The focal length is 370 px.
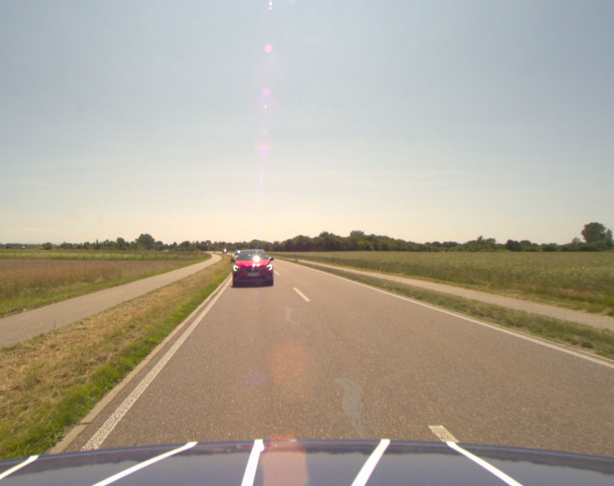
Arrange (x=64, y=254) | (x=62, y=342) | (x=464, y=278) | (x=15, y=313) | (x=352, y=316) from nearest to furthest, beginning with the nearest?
(x=62, y=342), (x=352, y=316), (x=15, y=313), (x=464, y=278), (x=64, y=254)

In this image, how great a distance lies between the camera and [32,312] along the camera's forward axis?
11425 millimetres

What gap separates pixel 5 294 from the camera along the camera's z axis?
41.0 feet

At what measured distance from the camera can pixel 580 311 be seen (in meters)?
13.4

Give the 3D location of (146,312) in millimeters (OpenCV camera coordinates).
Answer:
(-4567, 1951, 9986)

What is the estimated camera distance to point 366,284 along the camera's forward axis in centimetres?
1688

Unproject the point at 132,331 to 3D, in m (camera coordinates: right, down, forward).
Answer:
(-3.52, 1.77, 7.04)

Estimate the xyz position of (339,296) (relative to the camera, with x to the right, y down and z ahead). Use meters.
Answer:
(1.00, 1.82, 12.99)

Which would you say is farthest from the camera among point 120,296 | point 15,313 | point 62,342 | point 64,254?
point 64,254

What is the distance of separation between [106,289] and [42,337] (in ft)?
34.2

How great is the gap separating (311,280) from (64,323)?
12.0 metres

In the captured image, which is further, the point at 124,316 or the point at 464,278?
the point at 464,278

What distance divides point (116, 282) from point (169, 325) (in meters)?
15.4

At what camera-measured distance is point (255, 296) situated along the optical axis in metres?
13.1

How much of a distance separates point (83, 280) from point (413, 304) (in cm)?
1633

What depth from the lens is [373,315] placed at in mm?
9344

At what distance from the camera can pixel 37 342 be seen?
23.3 feet

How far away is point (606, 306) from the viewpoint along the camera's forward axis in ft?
47.0

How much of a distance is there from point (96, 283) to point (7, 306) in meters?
7.96

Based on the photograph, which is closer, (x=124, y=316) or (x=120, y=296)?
(x=124, y=316)

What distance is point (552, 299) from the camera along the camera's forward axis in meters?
16.0

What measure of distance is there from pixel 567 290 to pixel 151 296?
57.5 feet
